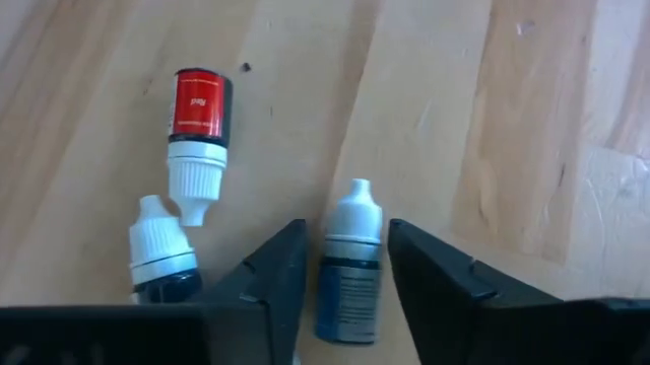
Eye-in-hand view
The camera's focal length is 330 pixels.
<question>Actual length of the small white-tipped bottle @ 350,268, please.
a. 10 centimeters
b. 19 centimeters
c. 3 centimeters
d. 5 centimeters</question>
<answer>d</answer>
<question>Jaw opening for the small white-tipped bottle @ 350,268? Roughly is fine.</question>
<answer>2 centimeters</answer>
